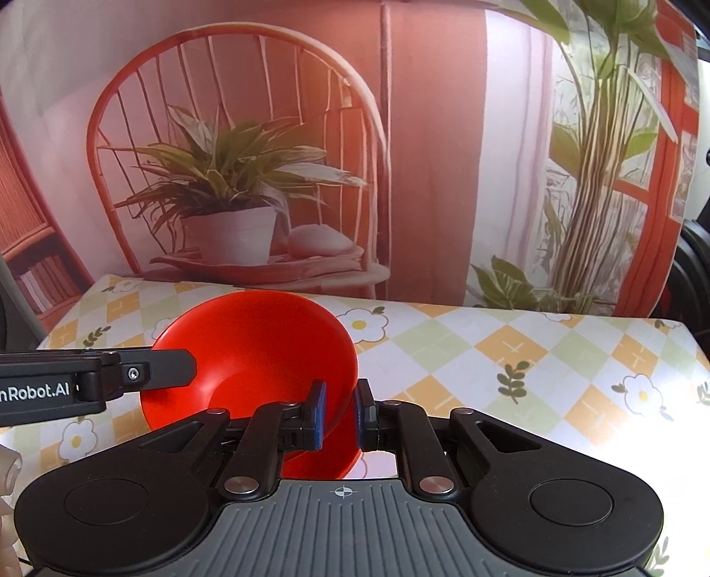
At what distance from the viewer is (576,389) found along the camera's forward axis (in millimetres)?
245

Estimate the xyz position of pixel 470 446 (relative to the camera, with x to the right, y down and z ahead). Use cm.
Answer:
(3.2, 3.3, 7.1)

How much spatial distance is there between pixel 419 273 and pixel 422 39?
319 mm

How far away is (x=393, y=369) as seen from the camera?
0.963 ft

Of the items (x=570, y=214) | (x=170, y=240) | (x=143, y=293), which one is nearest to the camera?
(x=570, y=214)

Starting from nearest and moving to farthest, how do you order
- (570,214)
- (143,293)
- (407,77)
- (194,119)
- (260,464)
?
1. (260,464)
2. (407,77)
3. (194,119)
4. (570,214)
5. (143,293)

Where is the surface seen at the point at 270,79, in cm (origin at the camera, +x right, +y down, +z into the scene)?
(-7.6, -25.3, 29.6)

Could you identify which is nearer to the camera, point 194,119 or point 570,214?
point 194,119

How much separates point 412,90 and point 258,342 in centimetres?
30.8

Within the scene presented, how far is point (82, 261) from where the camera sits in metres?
0.48

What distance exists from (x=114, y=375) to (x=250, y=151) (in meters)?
0.33

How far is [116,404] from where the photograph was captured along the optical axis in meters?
0.28

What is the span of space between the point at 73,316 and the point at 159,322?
0.662 ft

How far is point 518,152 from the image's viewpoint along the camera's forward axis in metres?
0.33

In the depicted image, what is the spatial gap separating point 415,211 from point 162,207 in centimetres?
35.9

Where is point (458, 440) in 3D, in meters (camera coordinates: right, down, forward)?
(0.032, 0.035, 0.080)

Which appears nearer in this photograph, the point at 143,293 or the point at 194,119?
the point at 194,119

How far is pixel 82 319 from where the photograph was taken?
39.5cm

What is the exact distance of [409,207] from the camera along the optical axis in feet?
1.35

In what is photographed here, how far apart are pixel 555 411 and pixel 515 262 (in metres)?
0.26

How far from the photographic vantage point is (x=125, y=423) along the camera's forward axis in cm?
26.2

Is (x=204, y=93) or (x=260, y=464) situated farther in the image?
(x=204, y=93)

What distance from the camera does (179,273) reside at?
19.96 inches
